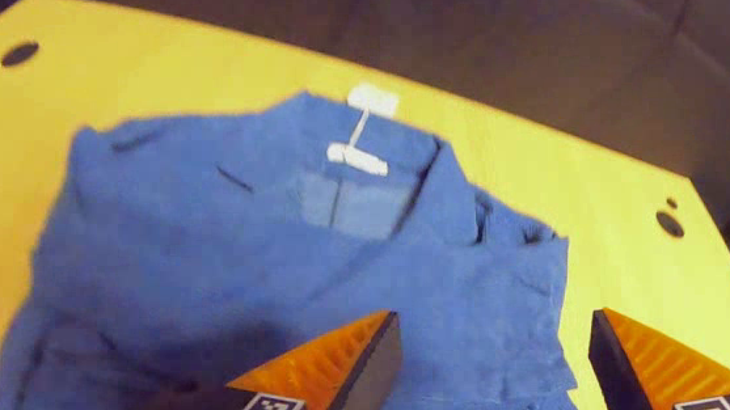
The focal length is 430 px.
What's the camera's distance to the spot at pixel 159,12? -> 45.1 centimeters
What's the depth to the spot at pixel 577,144? -> 54.9 centimeters
is the spot at pixel 520,250 behind the spot at pixel 490,181 depth-wise
(yes/no) -> no
What is the direct line distance between the spot at pixel 520,250 and the spot at pixel 583,33? -> 31.0 centimeters
What is the depth value of the spot at pixel 583,33? -> 41.4 centimeters
